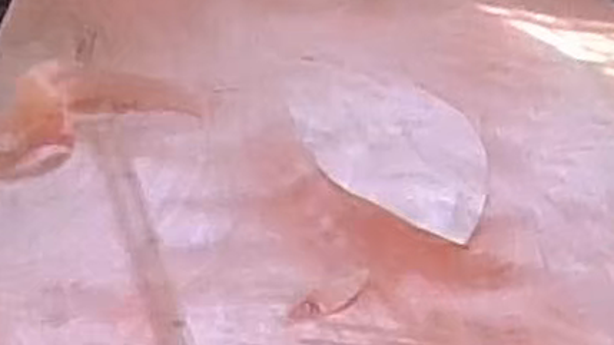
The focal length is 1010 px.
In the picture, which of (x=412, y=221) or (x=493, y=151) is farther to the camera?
(x=493, y=151)

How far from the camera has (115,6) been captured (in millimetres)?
1929

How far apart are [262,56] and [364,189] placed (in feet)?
1.427

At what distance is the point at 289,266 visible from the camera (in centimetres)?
119.0

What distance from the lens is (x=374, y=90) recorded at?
1.702m

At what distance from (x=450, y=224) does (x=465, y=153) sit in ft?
0.743

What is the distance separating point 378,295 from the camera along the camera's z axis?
1.152 metres

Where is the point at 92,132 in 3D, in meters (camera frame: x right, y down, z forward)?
(-0.306, -0.056, 1.477)

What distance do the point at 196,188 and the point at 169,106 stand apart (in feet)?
0.789

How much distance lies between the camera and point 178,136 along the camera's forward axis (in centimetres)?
147.6

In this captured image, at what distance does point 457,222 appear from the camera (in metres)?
1.301

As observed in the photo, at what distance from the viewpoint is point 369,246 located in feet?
4.058

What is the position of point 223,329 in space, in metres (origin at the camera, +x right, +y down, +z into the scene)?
(-0.089, 0.169, 1.084)

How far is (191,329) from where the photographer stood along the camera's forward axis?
108.0cm

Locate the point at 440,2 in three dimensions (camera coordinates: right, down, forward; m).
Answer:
(0.270, -0.343, 2.061)

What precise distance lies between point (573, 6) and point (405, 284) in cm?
128.5

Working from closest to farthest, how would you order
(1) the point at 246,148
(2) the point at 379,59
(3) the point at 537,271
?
(3) the point at 537,271 → (1) the point at 246,148 → (2) the point at 379,59

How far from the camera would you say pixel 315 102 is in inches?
64.52

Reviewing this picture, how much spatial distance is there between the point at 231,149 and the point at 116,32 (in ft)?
1.525

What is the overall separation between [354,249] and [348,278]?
6.0 centimetres

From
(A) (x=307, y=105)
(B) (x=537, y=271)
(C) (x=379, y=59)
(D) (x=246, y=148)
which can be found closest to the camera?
(B) (x=537, y=271)

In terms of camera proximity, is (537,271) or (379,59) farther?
(379,59)

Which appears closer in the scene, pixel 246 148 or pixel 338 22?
pixel 246 148
